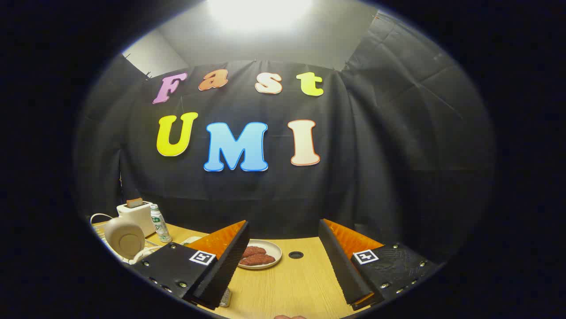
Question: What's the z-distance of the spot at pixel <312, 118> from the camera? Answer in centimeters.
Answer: 81.6 cm

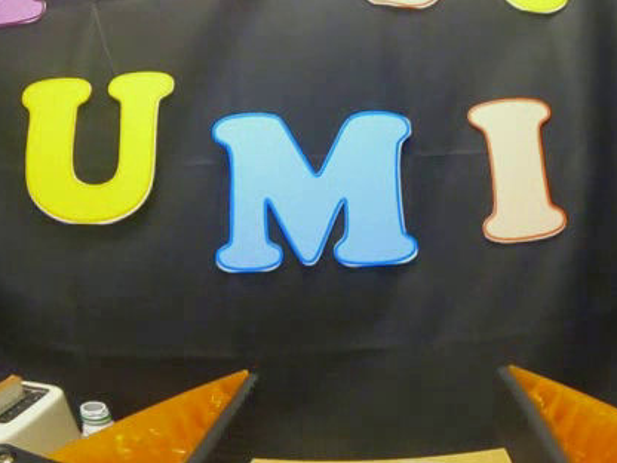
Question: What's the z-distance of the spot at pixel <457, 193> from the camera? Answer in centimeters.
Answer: 81.7 cm

